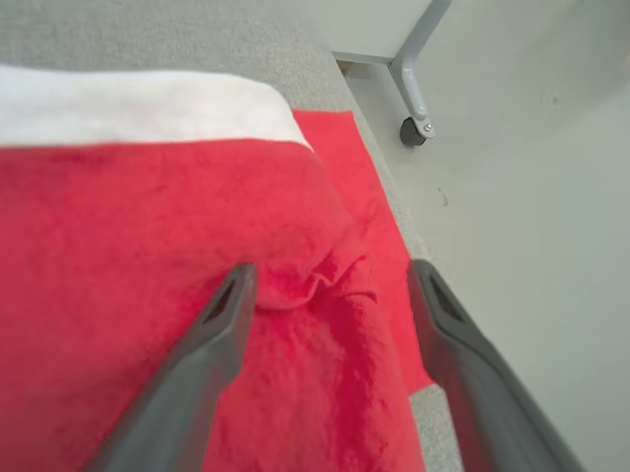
Is it more than 10 cm from the camera to point (145, 114)? (Y/N) Y
I'd like to know which is nearer the camera: point (180, 37) or point (278, 277). point (278, 277)
Farther one, point (197, 43) or point (228, 148)? point (197, 43)
How far is point (168, 176) from where the picture was taken? around 16.9 cm
In this picture, how far from the camera is point (107, 89)? around 18.3 cm
So how far is point (145, 114) from point (278, 277)? around 10.3 cm
